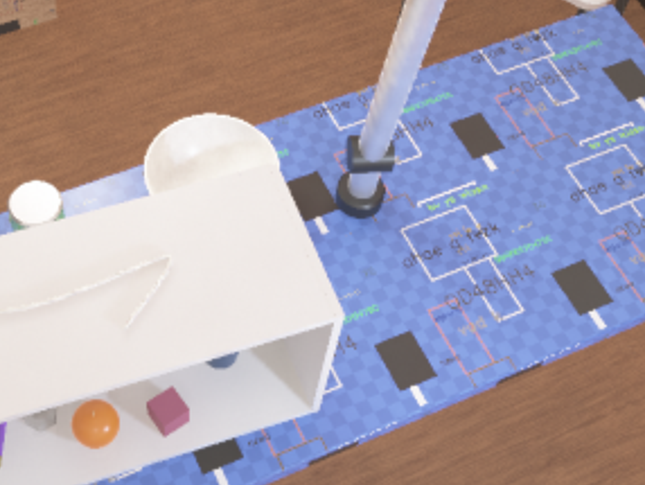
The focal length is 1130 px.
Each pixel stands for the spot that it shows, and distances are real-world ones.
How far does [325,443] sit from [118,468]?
267mm

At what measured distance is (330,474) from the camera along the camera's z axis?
2.214m

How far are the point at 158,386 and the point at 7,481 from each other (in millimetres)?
224

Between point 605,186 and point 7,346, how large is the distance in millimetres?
950

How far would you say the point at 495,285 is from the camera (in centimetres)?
162.5

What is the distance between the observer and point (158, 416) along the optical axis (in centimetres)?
141.7

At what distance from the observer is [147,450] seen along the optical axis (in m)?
1.434

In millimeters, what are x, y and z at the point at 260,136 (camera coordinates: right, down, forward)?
(-89, -152, 1618)

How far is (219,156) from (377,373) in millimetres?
396

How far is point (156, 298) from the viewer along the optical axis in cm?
124.7

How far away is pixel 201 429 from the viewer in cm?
145.6

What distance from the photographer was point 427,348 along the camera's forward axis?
1.563 meters

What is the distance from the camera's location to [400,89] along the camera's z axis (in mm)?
1366

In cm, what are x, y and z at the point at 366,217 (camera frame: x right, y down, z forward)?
(6.3, -3.6, 165.2)

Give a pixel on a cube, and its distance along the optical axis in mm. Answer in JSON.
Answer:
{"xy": [168, 411], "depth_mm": 1422}
